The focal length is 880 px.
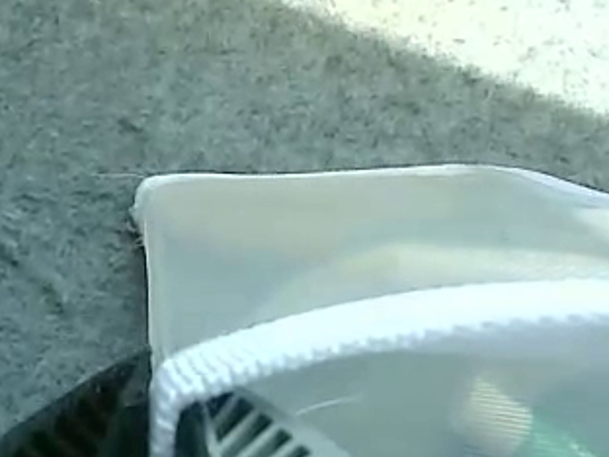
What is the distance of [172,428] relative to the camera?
120 millimetres

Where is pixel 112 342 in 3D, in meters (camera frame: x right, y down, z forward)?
(-0.065, 0.039, 0.292)

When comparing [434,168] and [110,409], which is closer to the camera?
[110,409]

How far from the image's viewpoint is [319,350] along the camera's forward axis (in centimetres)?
12.0

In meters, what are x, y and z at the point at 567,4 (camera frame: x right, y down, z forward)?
(0.096, -0.083, 0.348)

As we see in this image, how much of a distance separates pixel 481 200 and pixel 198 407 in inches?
7.75

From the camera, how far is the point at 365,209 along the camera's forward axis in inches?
11.49

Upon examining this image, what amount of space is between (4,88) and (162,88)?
2.22 inches

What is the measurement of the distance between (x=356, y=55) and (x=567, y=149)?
0.083 metres

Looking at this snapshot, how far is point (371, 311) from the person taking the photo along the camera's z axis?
0.408 ft

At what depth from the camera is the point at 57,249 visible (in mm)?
296

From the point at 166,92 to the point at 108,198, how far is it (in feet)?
0.145

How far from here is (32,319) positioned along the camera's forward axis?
0.949 feet

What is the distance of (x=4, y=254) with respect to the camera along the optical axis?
11.51 inches

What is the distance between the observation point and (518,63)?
0.340 meters

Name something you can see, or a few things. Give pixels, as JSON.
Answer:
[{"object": "pouch", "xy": [340, 241]}]

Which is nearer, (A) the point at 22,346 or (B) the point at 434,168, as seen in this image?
(A) the point at 22,346

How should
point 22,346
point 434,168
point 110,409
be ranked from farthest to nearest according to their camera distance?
point 434,168, point 22,346, point 110,409
